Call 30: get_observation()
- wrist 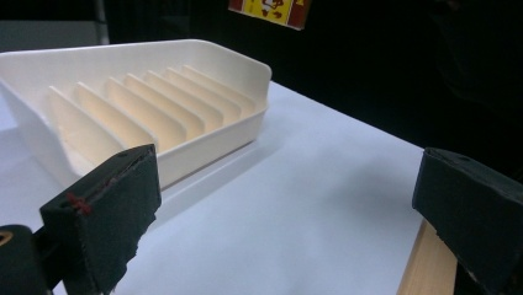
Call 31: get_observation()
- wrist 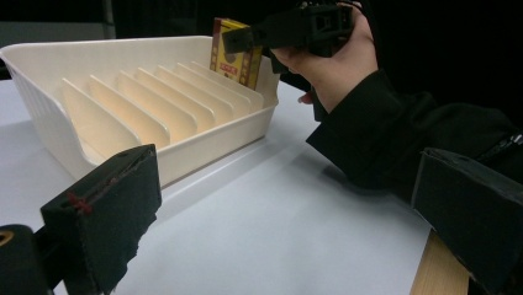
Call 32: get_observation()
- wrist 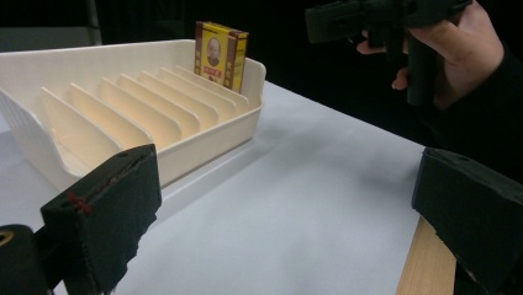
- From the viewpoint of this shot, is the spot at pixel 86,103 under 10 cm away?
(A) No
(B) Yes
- (A) No
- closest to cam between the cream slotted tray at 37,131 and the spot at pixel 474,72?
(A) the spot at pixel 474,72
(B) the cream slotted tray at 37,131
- (B) the cream slotted tray at 37,131
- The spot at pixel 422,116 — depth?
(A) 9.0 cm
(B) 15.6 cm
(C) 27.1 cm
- (C) 27.1 cm
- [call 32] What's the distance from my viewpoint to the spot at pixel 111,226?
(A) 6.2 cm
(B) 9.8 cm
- (A) 6.2 cm
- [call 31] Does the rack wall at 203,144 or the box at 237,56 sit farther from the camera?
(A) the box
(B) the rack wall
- (A) the box
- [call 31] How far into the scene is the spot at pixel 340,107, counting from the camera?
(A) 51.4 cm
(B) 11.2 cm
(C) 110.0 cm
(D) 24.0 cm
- (D) 24.0 cm
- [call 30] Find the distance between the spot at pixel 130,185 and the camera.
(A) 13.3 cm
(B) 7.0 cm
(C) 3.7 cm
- (B) 7.0 cm
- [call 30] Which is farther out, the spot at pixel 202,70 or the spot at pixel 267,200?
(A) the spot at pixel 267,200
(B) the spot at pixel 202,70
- (B) the spot at pixel 202,70
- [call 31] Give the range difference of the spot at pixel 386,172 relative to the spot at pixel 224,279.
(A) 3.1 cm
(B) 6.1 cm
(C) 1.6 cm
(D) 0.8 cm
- (B) 6.1 cm
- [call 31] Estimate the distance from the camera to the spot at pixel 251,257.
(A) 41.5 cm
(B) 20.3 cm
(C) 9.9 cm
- (B) 20.3 cm
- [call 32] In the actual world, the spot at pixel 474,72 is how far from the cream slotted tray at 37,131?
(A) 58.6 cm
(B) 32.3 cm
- (B) 32.3 cm
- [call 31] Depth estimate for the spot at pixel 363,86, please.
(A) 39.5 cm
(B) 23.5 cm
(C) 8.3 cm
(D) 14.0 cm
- (B) 23.5 cm
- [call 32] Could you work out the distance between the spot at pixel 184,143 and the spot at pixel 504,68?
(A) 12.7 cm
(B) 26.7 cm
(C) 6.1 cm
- (B) 26.7 cm
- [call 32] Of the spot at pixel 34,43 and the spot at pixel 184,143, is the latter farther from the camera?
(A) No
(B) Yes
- (A) No
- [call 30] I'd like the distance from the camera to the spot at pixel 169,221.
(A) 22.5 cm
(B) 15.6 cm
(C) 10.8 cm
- (A) 22.5 cm
